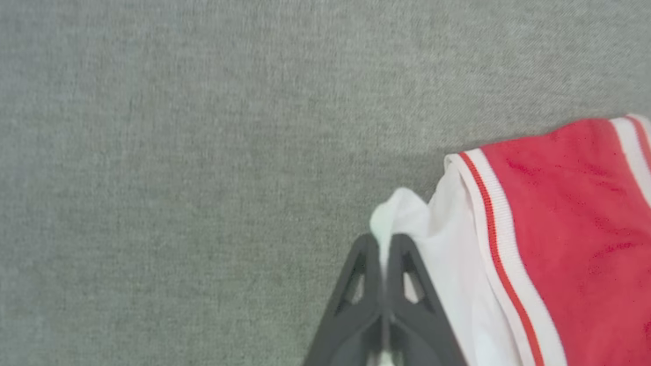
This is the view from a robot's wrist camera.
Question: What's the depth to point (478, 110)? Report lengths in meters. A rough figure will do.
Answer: Estimated at 0.18 m.

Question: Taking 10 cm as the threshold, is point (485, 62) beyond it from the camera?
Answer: yes

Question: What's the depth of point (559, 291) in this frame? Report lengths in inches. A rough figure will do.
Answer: 6 in from the camera.

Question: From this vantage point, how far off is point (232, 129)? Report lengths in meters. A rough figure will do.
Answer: I'd estimate 0.18 m.

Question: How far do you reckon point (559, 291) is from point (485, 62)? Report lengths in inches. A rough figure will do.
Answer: 4 in

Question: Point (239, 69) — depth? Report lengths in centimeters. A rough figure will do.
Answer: Close to 19 cm.

